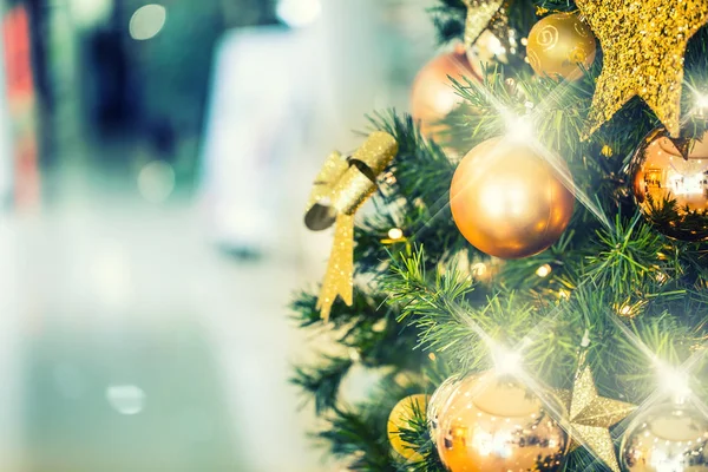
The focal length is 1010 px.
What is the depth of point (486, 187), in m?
0.62
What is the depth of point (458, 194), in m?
0.64
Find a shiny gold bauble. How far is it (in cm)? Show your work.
Position in the image: (509, 200)
Edges: (461, 161), (557, 238)
Size in the image = sqrt((557 - 461)^2 + (238 - 161)^2) = 123 px
Physical size ≈ 7.6 cm
Distance = focal length * physical size / size in the image = 1010 * 7.6 / 123 = 62.4 cm
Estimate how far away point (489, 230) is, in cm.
62.1
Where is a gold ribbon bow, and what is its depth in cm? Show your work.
Position in the image: (342, 209)
Edges: (323, 318), (373, 133)
Size in the image = sqrt((373 - 323)^2 + (318 - 133)^2) = 192 px
Physical size ≈ 13.4 cm
Distance = focal length * physical size / size in the image = 1010 * 13.4 / 192 = 70.5 cm
